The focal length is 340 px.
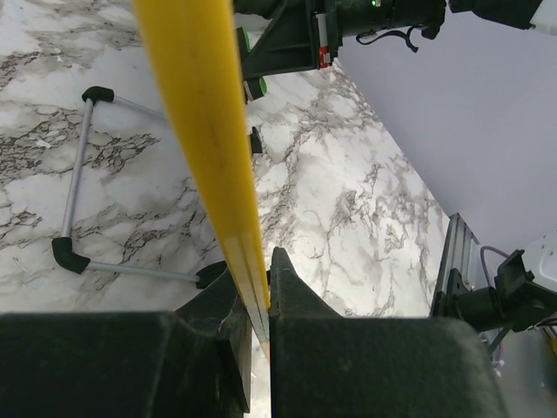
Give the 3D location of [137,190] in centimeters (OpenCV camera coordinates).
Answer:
(-11.2, -1.8, 26.5)

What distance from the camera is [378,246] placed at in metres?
0.48

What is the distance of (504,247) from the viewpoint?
76.7cm

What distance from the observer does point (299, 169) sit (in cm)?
43.5

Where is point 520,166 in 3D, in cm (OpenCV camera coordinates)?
(48.5, -9.4, 68.1)

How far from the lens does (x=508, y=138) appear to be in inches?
26.35

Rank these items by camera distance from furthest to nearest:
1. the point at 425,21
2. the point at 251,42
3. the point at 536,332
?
1. the point at 536,332
2. the point at 251,42
3. the point at 425,21

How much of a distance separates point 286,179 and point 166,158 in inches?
5.94

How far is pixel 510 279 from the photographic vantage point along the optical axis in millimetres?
481

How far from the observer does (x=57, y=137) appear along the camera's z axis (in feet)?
0.79

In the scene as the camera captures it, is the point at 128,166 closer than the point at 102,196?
No

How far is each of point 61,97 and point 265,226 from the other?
204 mm

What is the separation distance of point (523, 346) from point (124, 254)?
30.95 inches

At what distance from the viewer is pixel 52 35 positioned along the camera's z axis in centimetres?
27.7

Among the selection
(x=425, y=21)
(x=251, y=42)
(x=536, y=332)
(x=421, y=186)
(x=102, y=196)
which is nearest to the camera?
(x=102, y=196)

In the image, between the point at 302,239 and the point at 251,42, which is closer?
the point at 302,239

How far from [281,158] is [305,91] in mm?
187

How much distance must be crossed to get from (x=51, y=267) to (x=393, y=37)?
2.365 ft

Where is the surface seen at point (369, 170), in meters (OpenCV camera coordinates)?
(0.151, -0.073, 0.580)

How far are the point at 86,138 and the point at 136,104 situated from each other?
64mm

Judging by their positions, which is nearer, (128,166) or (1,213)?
(1,213)

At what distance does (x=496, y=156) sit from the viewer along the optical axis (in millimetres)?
693

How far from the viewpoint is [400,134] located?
0.76 m
